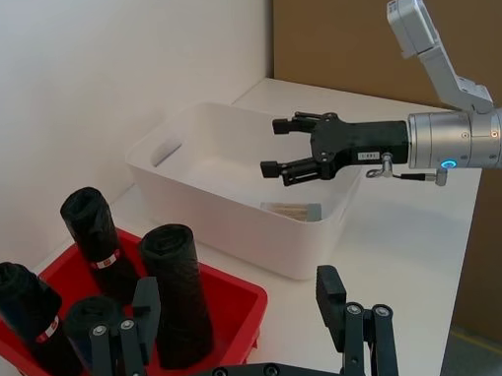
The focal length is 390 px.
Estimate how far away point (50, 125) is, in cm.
50.9
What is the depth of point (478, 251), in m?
0.945
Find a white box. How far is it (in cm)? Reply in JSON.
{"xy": [194, 167], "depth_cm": 67.8}
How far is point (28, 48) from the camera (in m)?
0.458
